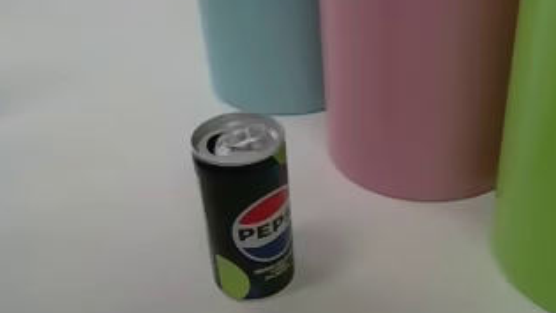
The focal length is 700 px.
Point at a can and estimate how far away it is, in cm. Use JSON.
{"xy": [242, 174], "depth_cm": 36.3}
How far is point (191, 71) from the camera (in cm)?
66.7
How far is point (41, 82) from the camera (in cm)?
67.3
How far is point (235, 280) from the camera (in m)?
0.413
